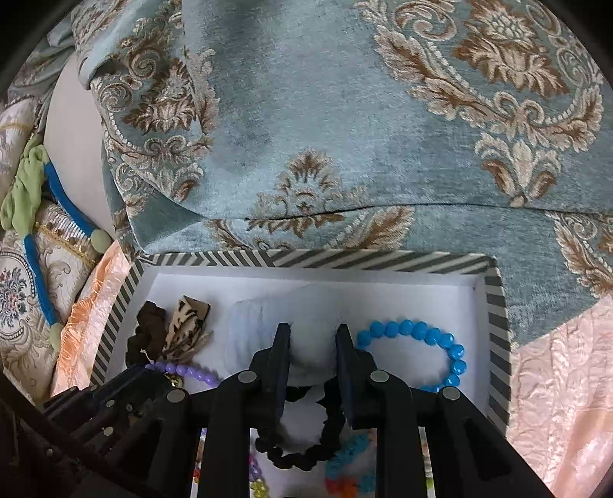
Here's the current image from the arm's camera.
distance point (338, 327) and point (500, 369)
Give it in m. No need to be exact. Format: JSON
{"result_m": 0.09}
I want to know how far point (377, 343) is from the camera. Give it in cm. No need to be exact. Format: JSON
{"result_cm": 14}
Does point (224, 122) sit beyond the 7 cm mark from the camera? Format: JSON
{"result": true}
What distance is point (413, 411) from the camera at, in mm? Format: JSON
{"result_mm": 54}
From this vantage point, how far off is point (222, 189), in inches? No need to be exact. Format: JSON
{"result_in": 8}
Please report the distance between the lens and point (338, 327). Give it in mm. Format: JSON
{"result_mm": 112}
